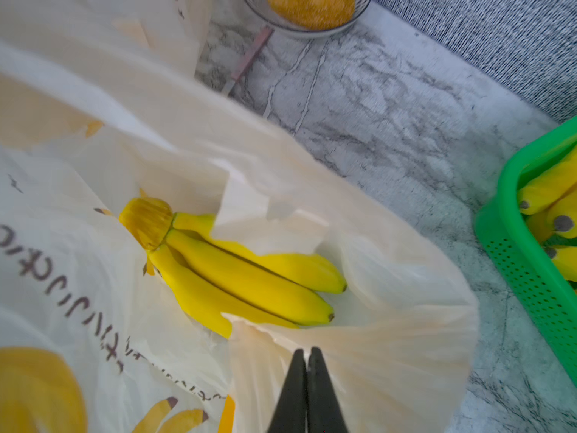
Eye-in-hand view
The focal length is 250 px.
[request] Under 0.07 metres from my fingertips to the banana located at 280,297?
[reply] No
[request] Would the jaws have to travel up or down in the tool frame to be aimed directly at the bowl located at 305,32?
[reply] Up
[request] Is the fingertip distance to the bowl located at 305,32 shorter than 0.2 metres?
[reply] No
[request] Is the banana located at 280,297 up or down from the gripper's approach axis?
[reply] Down
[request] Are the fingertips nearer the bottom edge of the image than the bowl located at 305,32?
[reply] Yes
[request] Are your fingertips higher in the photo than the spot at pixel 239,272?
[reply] No
